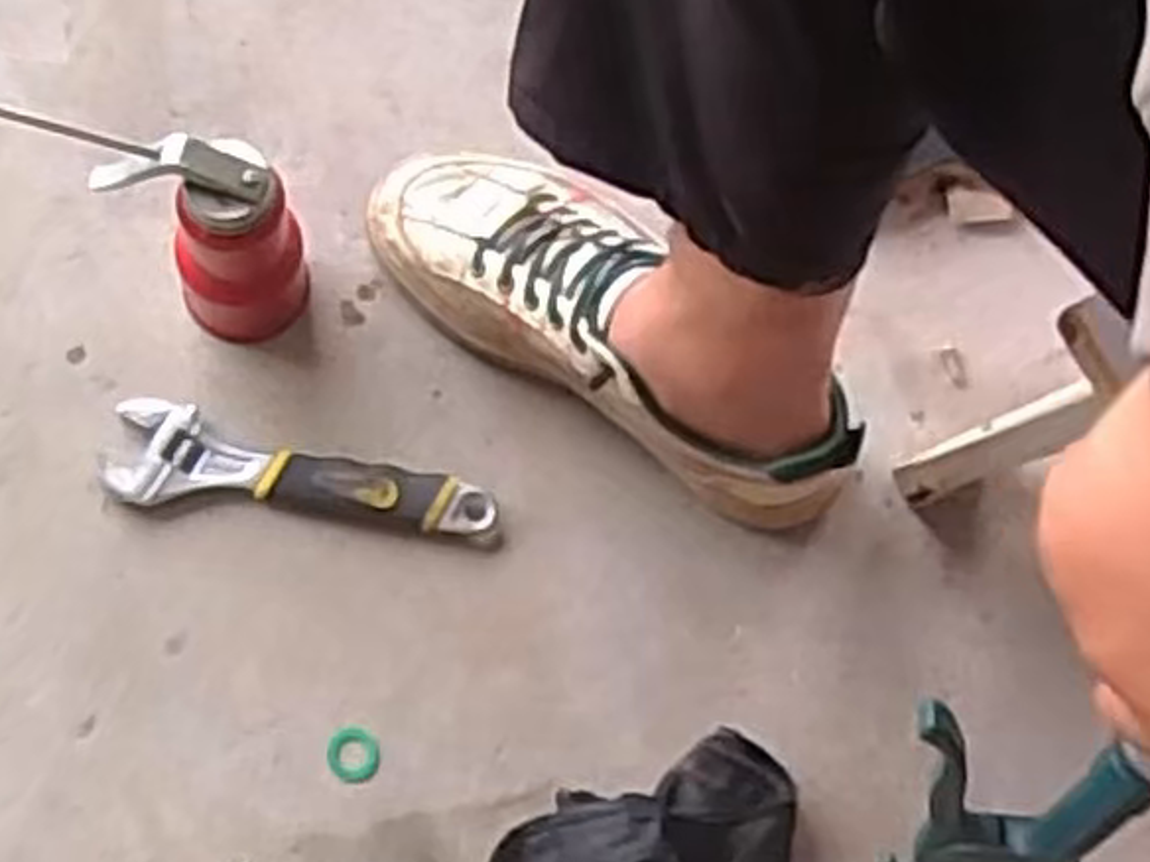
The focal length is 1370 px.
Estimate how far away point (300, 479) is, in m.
0.669
